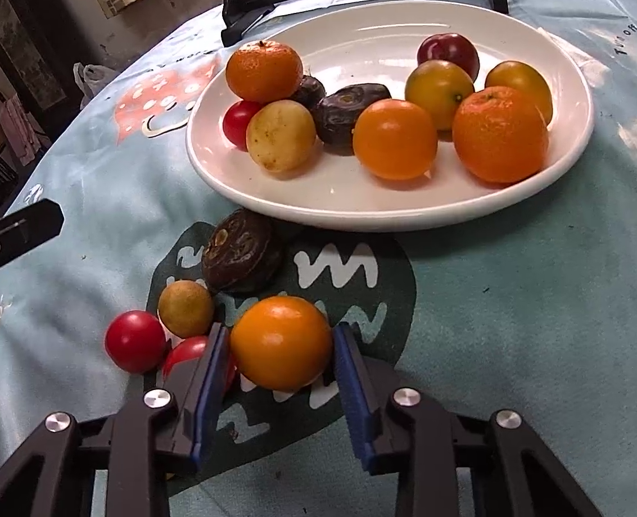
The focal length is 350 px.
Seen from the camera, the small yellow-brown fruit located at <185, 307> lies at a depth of 0.143 m.
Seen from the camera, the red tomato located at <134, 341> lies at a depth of 0.138 m.
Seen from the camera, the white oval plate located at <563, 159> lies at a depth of 0.108 m.
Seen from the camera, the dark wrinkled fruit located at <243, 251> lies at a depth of 0.146 m.
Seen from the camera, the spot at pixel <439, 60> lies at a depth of 0.150 m.
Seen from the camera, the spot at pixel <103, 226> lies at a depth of 0.230 m.
